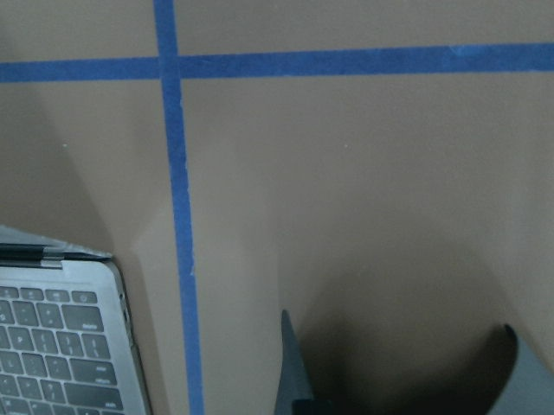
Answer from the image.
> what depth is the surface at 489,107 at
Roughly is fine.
157 mm
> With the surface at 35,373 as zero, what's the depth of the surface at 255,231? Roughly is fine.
-55 mm
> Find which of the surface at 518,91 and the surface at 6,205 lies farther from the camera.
the surface at 6,205
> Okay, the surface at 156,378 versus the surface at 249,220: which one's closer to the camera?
the surface at 249,220
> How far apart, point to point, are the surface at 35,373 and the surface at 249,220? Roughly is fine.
182 mm
